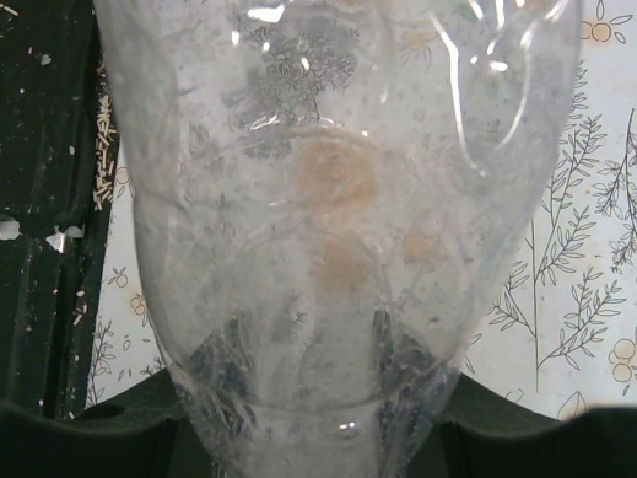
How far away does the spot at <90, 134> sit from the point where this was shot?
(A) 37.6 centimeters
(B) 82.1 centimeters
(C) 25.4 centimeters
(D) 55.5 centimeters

(C)

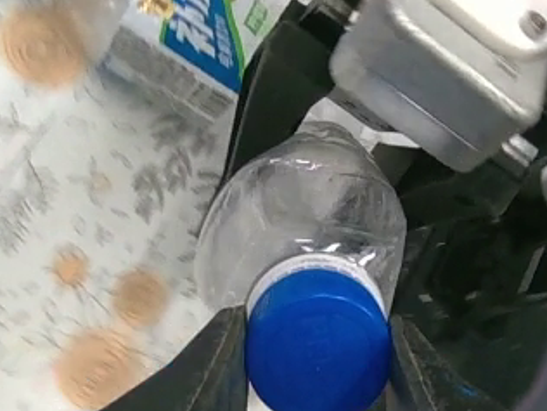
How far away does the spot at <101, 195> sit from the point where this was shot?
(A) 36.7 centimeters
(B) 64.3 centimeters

(A)

